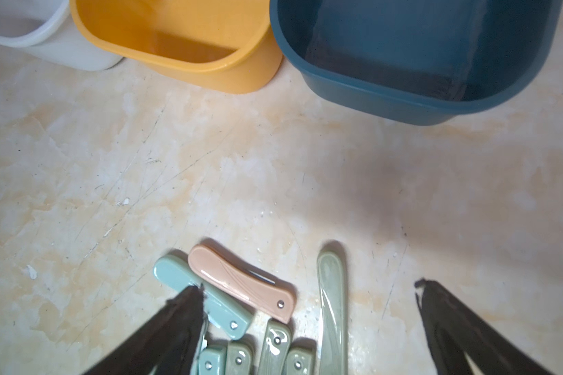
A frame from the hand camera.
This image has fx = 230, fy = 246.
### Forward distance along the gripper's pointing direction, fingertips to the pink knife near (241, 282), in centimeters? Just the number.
7.2

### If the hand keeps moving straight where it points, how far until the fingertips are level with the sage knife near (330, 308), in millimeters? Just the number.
59

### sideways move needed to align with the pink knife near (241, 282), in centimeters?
left 5.6

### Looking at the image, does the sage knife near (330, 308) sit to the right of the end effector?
Yes

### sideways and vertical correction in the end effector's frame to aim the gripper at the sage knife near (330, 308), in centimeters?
right 1.8 / down 8.7

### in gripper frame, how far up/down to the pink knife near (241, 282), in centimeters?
down 7.5

